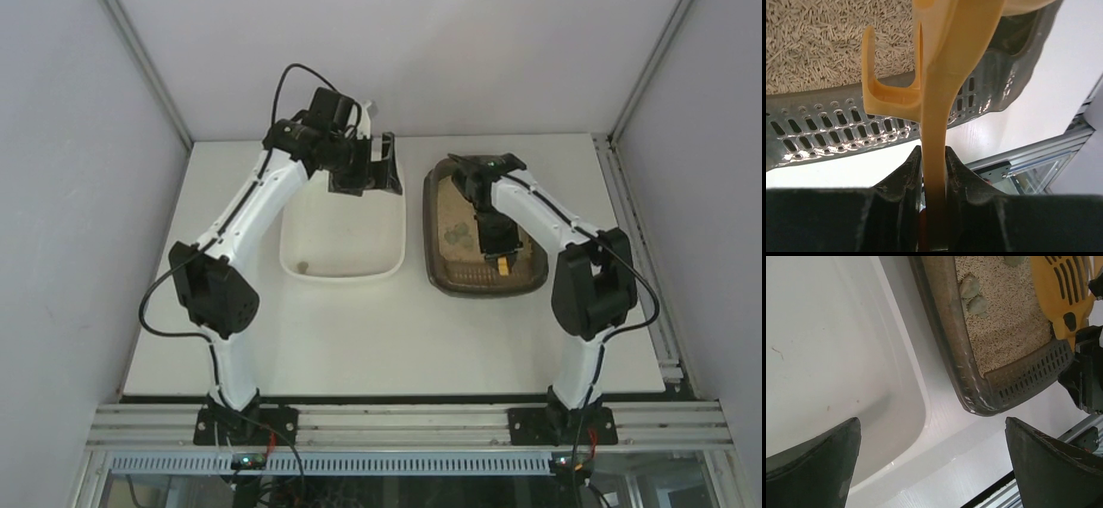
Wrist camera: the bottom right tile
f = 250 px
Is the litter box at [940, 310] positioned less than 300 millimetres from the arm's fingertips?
yes

